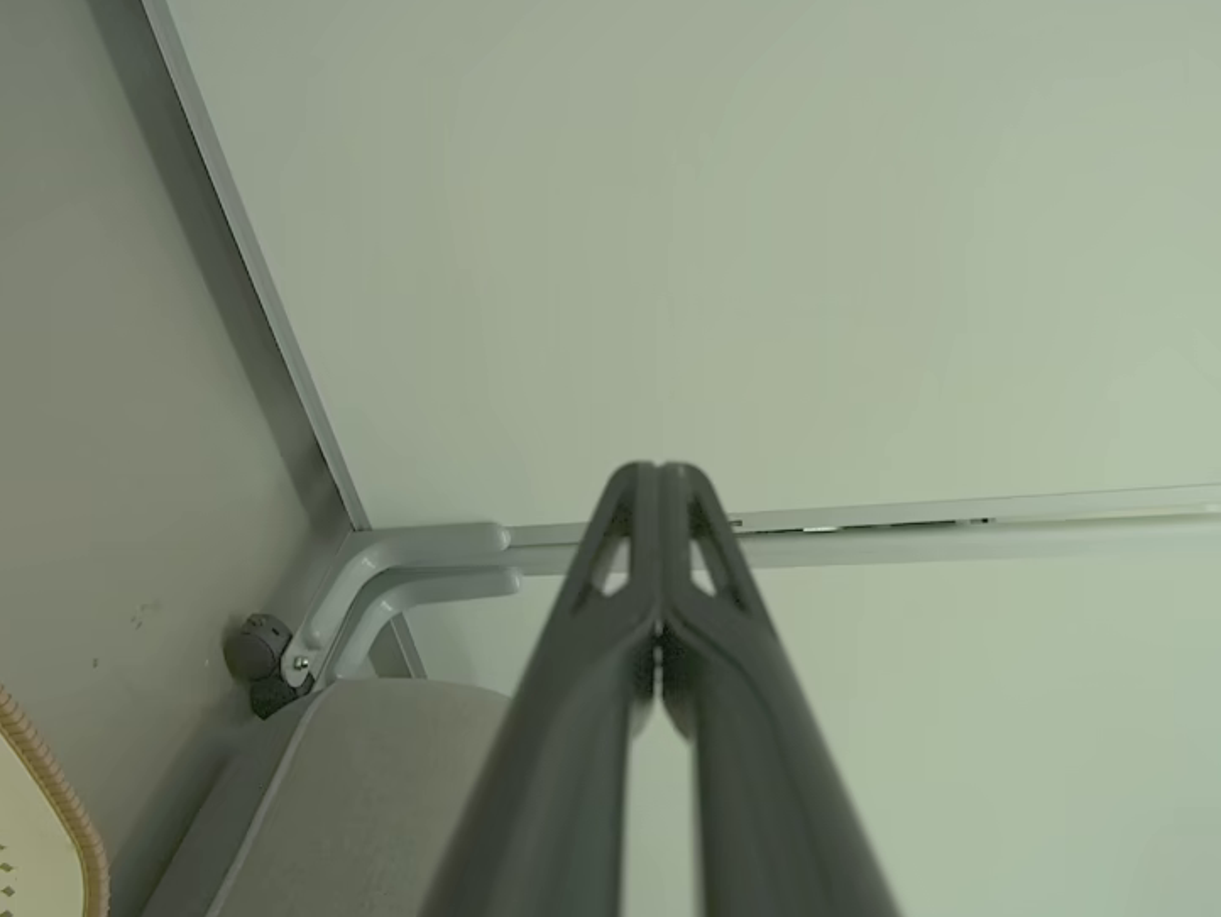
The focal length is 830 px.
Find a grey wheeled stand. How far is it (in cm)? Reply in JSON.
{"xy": [403, 569], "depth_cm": 97.1}
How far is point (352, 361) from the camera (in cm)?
82.4
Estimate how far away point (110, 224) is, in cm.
68.3
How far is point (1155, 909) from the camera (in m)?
1.291
